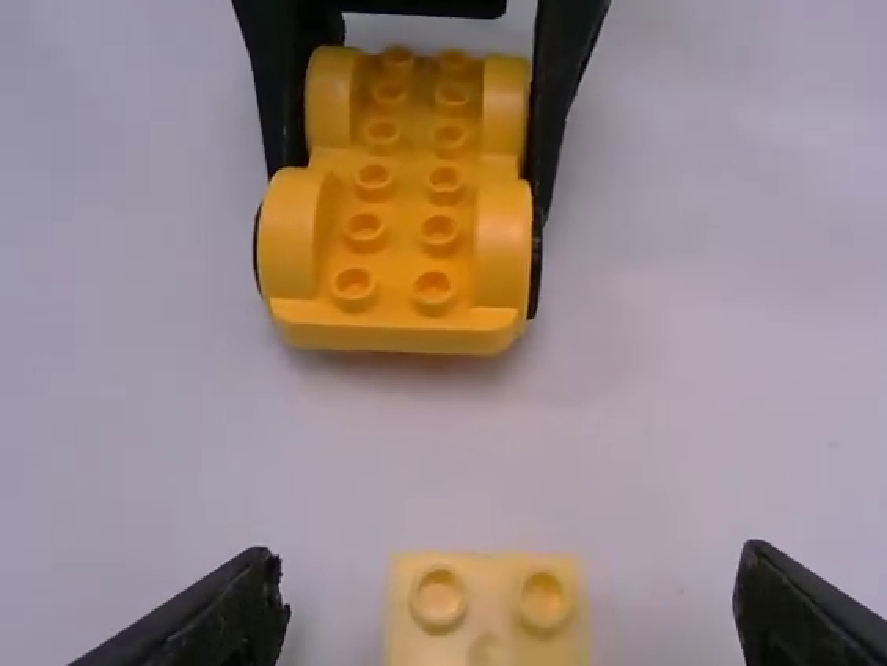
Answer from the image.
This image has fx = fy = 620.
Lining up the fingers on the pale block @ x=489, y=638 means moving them 0.3 cm to the left and 0.7 cm down.
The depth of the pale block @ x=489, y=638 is 9.4 cm.
